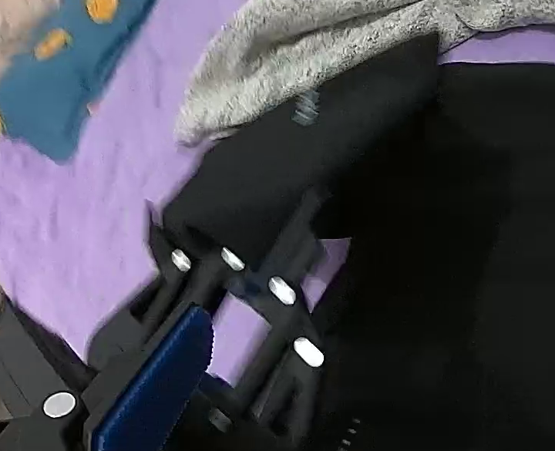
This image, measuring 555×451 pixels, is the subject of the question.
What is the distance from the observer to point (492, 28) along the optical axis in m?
0.505

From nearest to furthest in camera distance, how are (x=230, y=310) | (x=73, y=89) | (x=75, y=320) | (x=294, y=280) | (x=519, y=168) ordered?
(x=294, y=280) < (x=519, y=168) < (x=230, y=310) < (x=75, y=320) < (x=73, y=89)

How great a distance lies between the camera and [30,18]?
3.442ft

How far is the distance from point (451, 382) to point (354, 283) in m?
0.138

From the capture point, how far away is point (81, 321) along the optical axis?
68.8 centimetres

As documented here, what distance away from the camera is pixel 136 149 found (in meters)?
0.771

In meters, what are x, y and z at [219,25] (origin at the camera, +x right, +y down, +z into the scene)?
(-0.121, -0.358, 0.815)

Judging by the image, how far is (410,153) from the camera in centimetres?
47.9

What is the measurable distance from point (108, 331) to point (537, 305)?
0.346 metres

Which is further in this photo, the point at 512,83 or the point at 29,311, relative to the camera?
the point at 29,311

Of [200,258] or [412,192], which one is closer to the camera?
[200,258]

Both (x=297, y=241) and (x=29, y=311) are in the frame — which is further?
(x=29, y=311)

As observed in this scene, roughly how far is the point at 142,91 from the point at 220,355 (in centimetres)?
53.0

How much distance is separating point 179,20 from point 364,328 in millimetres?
739

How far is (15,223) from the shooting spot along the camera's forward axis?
2.943 ft

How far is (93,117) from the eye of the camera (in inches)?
35.37

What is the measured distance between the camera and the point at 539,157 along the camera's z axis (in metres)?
0.405

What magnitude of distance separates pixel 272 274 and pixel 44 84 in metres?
0.953

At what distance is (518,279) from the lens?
1.278 ft

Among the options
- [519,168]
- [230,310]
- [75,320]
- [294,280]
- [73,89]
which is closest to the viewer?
[294,280]

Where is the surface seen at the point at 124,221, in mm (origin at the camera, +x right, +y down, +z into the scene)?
(-239, -2, 712)

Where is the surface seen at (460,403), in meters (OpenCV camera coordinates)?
(0.153, 0.162, 0.379)

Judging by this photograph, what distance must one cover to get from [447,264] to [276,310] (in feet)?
0.940
